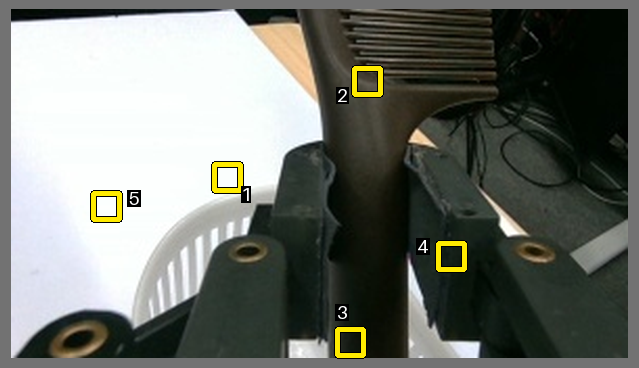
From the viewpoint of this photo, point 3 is 9.9 cm away.
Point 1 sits 31.2 cm from the camera.
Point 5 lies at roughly 27.4 cm from the camera.
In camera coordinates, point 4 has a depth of 7.6 cm.
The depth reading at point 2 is 9.4 cm.
